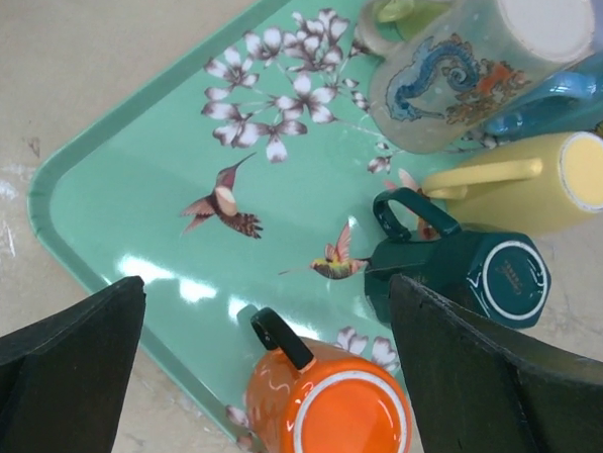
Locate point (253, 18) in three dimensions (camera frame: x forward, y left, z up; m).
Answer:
(0.359, 0.040, 0.170)

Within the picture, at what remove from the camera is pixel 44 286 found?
0.288m

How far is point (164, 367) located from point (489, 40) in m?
0.292

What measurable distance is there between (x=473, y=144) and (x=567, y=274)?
155 millimetres

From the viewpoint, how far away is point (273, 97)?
358mm

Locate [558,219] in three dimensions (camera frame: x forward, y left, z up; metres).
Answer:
(0.325, -0.182, 0.005)

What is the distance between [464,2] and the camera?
11.22 inches

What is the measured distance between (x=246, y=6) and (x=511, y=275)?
11.48 inches

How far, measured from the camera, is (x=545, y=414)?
0.070 metres

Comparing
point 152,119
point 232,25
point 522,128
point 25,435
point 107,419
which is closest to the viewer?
point 25,435

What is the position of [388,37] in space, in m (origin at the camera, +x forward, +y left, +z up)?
(0.381, -0.073, 0.161)

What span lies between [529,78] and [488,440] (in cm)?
25.9

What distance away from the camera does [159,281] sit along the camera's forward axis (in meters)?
0.309

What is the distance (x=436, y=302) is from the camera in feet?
0.382

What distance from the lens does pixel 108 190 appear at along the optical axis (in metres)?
0.307

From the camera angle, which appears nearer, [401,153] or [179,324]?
[179,324]

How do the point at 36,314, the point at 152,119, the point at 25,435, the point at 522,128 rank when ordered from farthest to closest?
the point at 522,128 > the point at 152,119 > the point at 36,314 > the point at 25,435

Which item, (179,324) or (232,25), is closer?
(179,324)

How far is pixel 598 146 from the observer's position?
0.318 metres

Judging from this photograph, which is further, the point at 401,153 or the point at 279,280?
the point at 401,153

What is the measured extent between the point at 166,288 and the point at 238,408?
10.1 cm

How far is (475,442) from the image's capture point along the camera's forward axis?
0.302 feet

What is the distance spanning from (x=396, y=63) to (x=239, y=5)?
13.9 centimetres
